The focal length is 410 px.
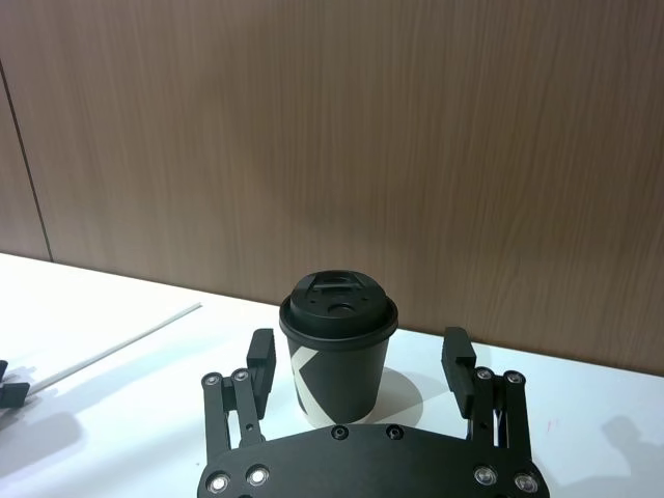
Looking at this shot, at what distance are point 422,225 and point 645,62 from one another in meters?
0.217

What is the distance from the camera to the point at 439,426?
32.8 cm

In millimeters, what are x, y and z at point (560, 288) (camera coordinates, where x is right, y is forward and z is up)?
(220, 392, -38)

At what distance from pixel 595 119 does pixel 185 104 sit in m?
0.399

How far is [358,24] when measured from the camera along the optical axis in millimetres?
362

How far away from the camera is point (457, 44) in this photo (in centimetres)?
34.4

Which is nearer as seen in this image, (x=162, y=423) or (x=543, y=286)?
(x=162, y=423)

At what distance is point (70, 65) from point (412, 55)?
40.0cm

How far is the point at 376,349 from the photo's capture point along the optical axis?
28.5cm

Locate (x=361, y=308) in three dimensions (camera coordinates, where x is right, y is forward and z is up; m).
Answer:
(0.019, 0.285, -0.041)

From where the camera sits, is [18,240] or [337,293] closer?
[337,293]

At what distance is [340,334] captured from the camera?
0.894 feet

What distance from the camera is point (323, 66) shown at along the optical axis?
0.385 meters

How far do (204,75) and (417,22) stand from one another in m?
0.222

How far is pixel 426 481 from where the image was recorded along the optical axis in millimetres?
105

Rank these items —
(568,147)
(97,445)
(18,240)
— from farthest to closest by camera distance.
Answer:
(18,240), (568,147), (97,445)

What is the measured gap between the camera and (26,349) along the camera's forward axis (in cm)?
41.7
